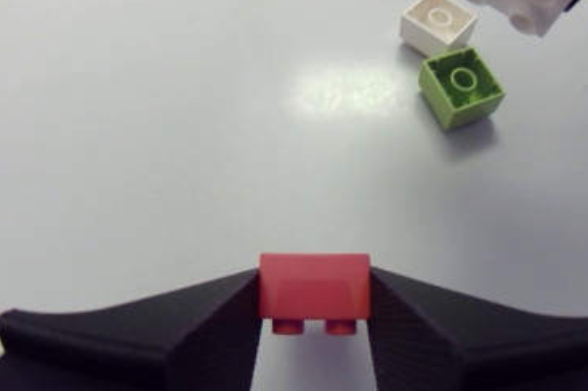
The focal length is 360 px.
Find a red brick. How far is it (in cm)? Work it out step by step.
Position in the image: (314, 286)
Opposite edges: (314, 253), (314, 319)
Apparent span = 319 - 253 = 66 px
Real span ≈ 2.0 cm
Depth = focal length * real span / apparent span = 360 * 2.0 / 66 = 10.9 cm
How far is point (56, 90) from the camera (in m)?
0.219
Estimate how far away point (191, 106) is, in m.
0.196
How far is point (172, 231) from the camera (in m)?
0.172
